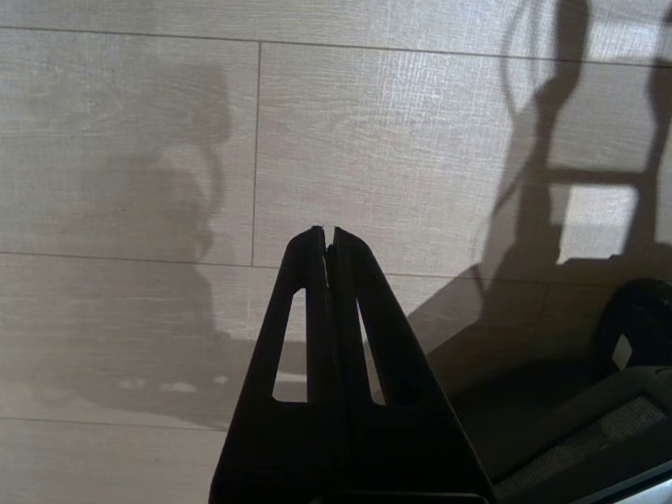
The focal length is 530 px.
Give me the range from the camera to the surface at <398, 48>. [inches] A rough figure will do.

approximately 17 inches

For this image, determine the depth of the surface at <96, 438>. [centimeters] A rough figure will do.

approximately 56 centimeters

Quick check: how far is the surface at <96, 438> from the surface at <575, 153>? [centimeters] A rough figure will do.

approximately 57 centimeters

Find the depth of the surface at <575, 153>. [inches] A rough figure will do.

approximately 19 inches

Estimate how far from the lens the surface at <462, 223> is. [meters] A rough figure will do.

approximately 0.50 meters

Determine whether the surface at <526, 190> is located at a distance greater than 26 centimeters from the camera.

yes

